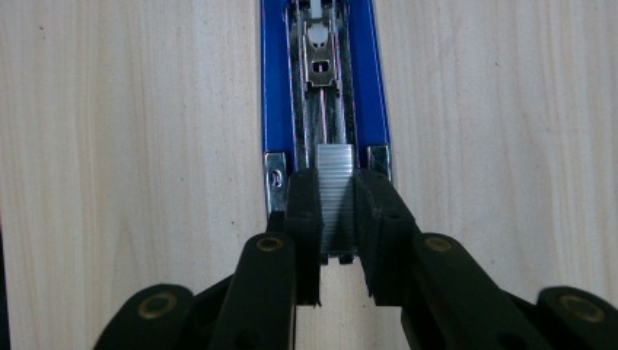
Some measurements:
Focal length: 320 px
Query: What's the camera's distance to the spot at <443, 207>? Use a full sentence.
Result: The distance from the camera to the spot at <443, 207> is 5.8 inches.
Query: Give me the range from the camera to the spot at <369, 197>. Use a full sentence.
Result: From the lens, the spot at <369, 197> is about 3.3 inches away.
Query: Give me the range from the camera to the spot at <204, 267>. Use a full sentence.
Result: The spot at <204, 267> appears at a camera distance of 6.1 inches.
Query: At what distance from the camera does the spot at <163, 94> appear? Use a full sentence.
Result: The distance between the lens and the spot at <163, 94> is 6.0 inches.
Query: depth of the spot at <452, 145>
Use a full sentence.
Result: From where the picture was taken, the spot at <452, 145> is about 5.8 inches away.
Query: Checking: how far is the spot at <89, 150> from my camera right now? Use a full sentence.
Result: The spot at <89, 150> has a depth from the camera of 6.2 inches.
